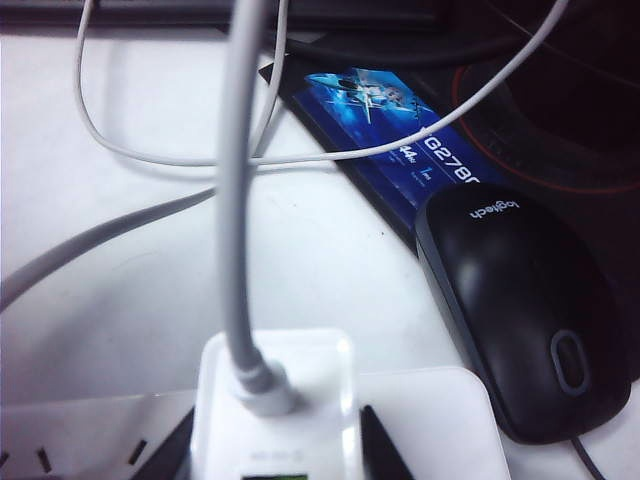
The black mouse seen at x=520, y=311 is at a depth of 150 millimetres.
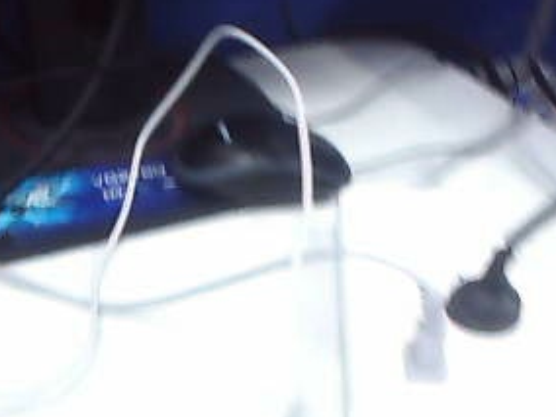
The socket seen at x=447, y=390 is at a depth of 386 millimetres.
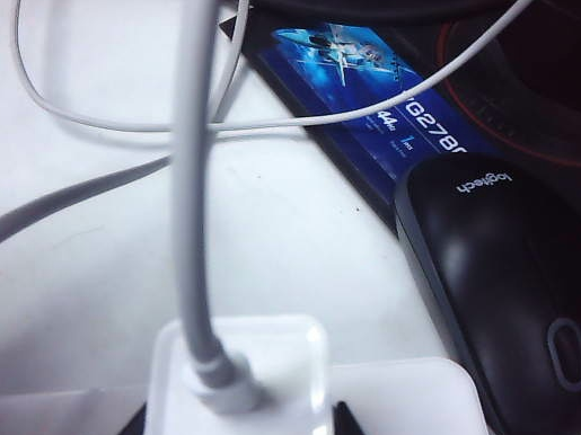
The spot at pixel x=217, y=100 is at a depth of 220 millimetres.
